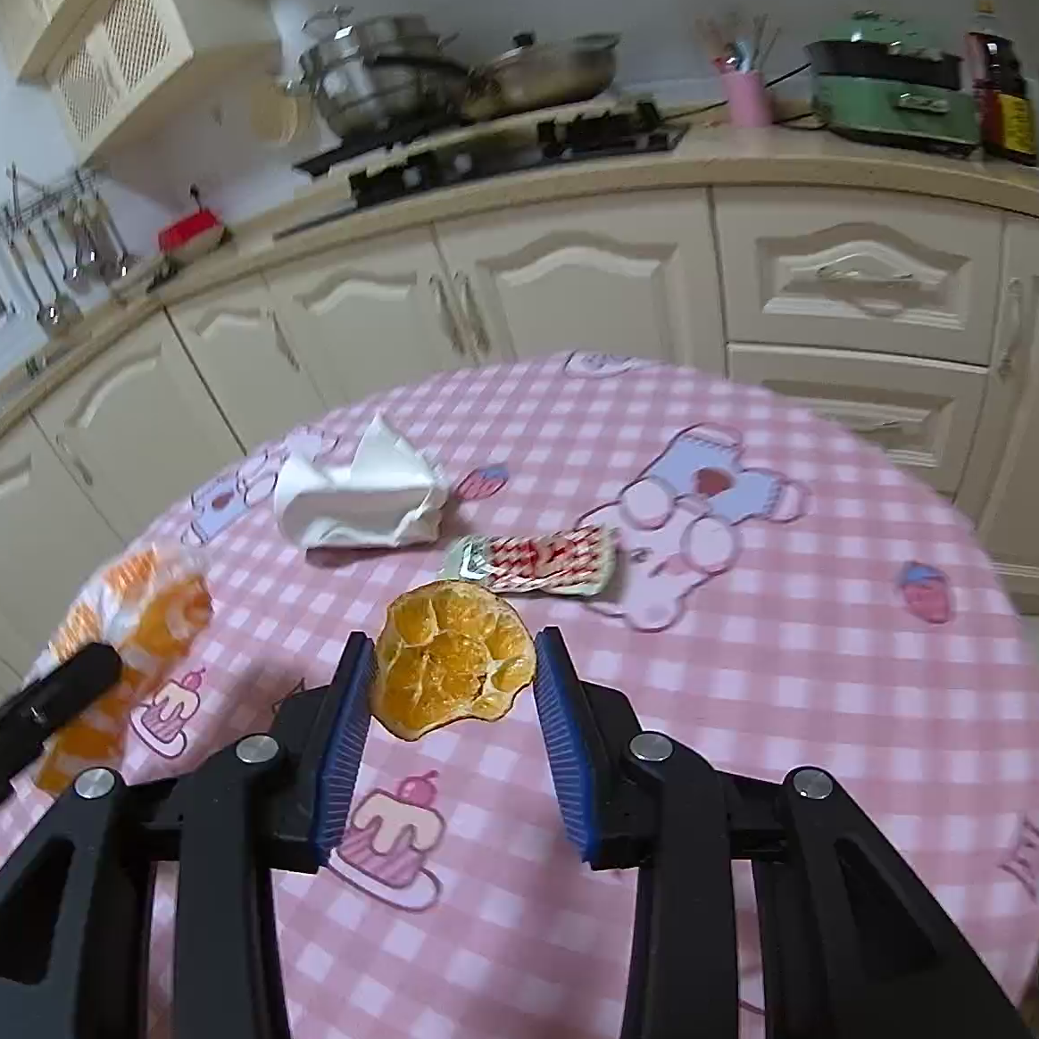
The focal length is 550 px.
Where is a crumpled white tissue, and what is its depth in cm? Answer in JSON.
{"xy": [361, 496], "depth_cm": 27.0}
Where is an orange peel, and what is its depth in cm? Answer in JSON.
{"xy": [453, 665], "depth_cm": 12.2}
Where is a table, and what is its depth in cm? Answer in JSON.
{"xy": [762, 716], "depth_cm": 15.8}
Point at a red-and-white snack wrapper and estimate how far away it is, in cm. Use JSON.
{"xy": [535, 564], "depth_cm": 23.8}
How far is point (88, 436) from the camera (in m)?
1.05
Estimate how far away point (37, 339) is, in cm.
132.1
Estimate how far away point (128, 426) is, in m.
1.14
